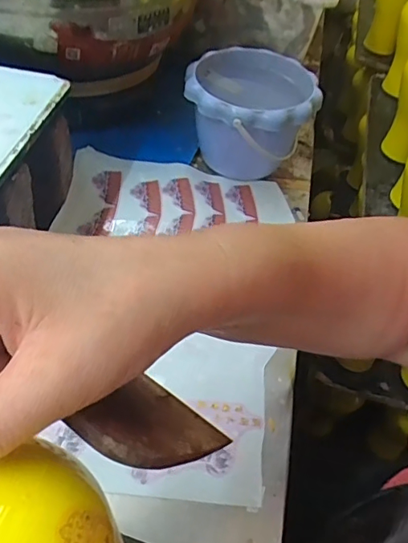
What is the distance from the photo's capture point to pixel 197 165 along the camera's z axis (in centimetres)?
67.2

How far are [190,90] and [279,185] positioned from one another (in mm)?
169

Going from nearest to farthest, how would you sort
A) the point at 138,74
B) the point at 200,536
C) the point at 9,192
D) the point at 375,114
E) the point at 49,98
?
the point at 200,536
the point at 9,192
the point at 49,98
the point at 138,74
the point at 375,114

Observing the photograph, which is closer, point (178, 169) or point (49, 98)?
point (49, 98)

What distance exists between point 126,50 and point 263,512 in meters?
0.477

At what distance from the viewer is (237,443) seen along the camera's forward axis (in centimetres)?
41.9

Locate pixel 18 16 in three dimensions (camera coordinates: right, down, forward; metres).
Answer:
(-0.184, -0.254, 0.507)

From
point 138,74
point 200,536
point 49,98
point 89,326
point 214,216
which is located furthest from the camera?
point 138,74

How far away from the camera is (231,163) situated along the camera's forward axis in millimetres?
637

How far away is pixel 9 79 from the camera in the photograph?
1.684 feet

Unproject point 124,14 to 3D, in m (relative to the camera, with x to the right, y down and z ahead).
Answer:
(-0.083, -0.270, 0.533)

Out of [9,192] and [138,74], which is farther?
[138,74]

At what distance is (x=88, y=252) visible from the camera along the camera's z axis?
18.2 cm

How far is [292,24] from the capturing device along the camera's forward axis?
0.801 m

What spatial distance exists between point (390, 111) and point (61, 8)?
71.3 centimetres

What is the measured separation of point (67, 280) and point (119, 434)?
0.058m

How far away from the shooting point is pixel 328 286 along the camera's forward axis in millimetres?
260

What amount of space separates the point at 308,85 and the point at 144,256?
21.07 inches

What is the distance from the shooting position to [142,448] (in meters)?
0.182

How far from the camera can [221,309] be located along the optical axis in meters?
0.201

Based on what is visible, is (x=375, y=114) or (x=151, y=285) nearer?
(x=151, y=285)

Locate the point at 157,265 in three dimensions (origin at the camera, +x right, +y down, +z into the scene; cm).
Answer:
(-1.7, -0.2, 18.5)

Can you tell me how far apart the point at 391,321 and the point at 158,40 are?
442 mm
